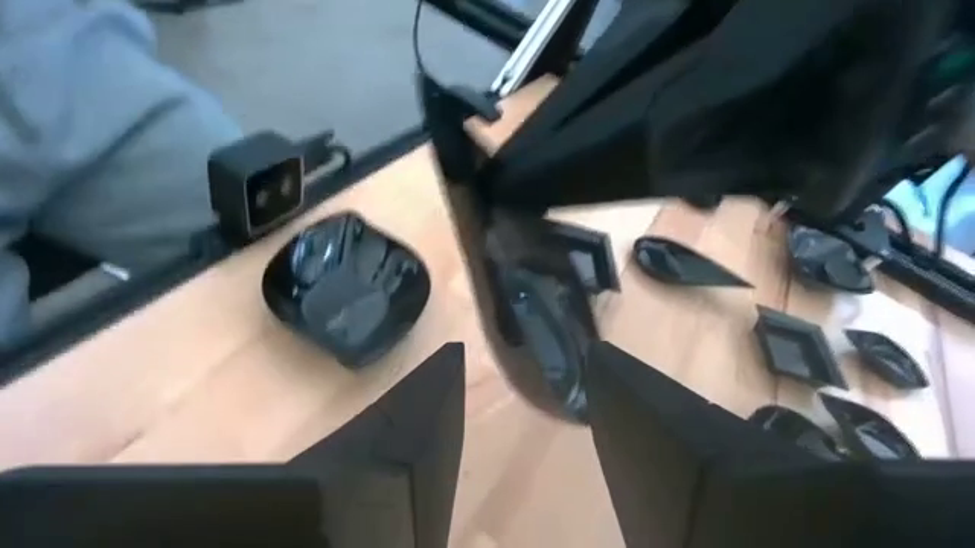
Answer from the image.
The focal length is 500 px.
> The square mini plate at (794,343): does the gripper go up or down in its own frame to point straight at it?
down
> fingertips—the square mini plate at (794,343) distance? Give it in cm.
35.7
